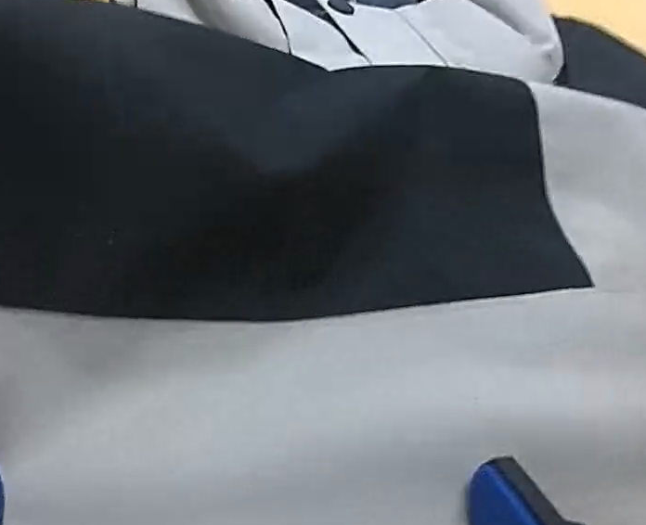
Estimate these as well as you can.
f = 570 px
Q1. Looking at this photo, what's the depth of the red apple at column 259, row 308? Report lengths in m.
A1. I'd need a view that shows the red apple, and this one doesn't.

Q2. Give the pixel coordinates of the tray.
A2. I can't see the tray here.

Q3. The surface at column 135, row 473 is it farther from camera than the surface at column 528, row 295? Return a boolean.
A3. False

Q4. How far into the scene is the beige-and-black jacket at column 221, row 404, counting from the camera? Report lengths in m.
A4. Around 0.123 m.

